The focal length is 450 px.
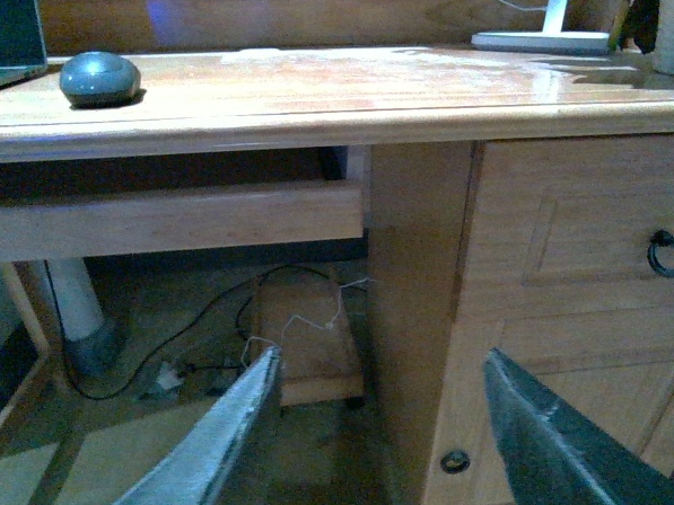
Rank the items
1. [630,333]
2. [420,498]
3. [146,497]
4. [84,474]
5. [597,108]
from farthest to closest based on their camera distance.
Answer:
[84,474] > [420,498] > [630,333] > [597,108] > [146,497]

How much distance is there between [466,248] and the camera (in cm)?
42.2

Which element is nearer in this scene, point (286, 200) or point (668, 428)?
point (286, 200)

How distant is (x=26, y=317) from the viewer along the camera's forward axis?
946 millimetres

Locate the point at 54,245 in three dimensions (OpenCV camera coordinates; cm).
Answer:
(-21.7, -0.6, 34.6)

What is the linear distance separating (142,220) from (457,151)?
0.918 feet

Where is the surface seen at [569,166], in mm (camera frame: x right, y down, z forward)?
(201, -75, 386)

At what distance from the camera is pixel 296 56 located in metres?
0.662

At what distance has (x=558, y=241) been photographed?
1.393ft

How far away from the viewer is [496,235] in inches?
16.30

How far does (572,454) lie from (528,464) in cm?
1.5

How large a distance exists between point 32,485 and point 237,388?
1035mm

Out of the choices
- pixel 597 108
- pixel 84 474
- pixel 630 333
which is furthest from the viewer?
pixel 84 474

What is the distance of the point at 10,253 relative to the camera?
341 mm

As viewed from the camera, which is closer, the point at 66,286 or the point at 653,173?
the point at 653,173

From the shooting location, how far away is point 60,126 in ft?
1.051

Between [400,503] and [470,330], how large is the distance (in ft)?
1.558

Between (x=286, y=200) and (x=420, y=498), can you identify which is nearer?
(x=286, y=200)

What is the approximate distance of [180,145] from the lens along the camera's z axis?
32.7 centimetres

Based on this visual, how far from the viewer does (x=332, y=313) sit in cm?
106.5

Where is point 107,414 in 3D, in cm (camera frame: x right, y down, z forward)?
(-50.1, 35.5, 97.2)

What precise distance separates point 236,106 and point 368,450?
75.7cm

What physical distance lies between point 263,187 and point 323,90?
0.398 feet
